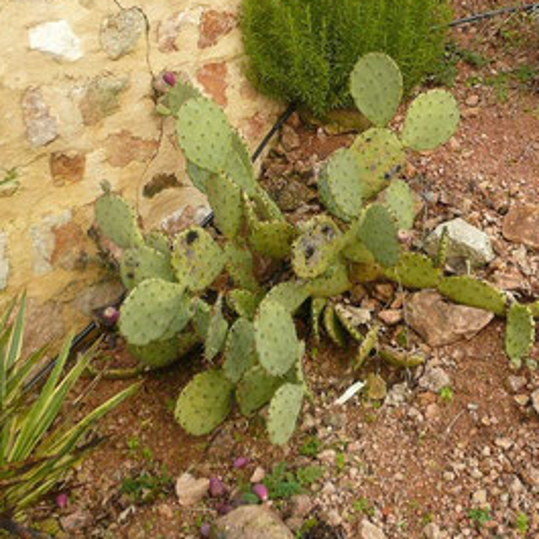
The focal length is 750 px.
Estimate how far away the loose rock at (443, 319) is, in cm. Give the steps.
Endpoints: (405, 300), (484, 328)
Physical span: about 26.1 cm
Apparent span = sqrt((484 - 405)^2 + (328 - 300)^2) = 84 px
Depth = focal length * physical span / apparent span = 750 * 26.1 / 84 = 233.0 cm
